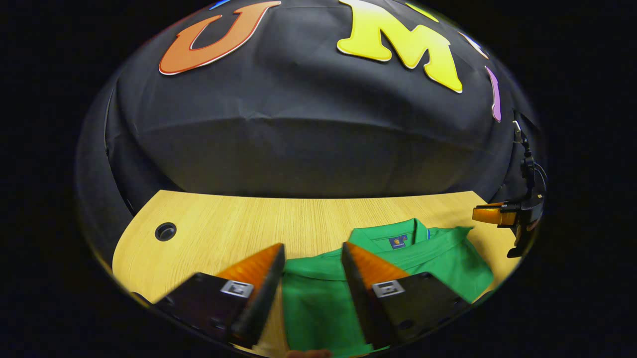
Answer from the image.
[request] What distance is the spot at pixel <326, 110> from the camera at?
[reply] 0.251 m
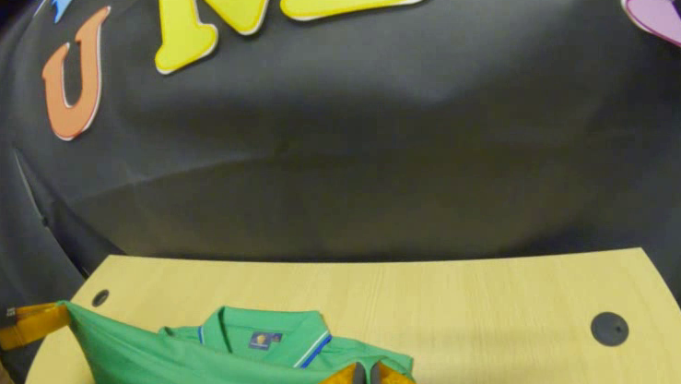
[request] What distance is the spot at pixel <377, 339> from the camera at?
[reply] 0.275 m
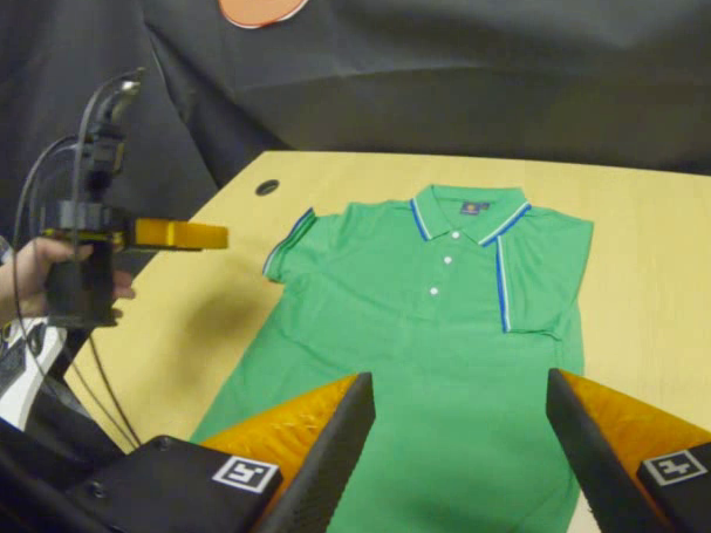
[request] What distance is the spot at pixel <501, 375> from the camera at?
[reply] 0.333 m
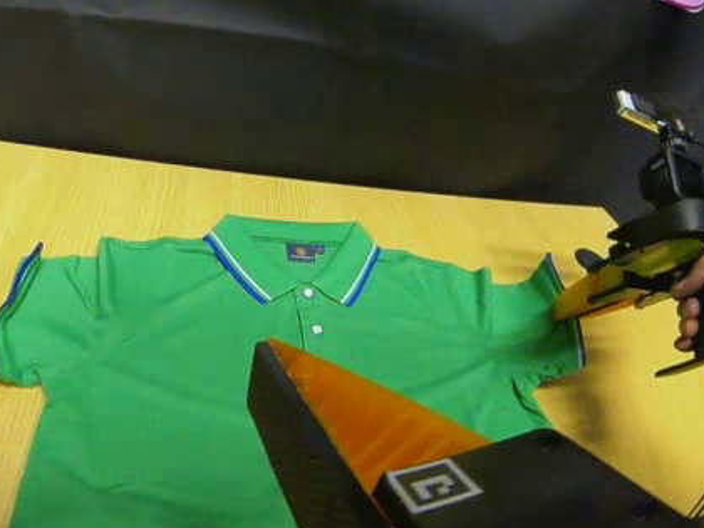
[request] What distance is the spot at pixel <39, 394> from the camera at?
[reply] 0.300 m
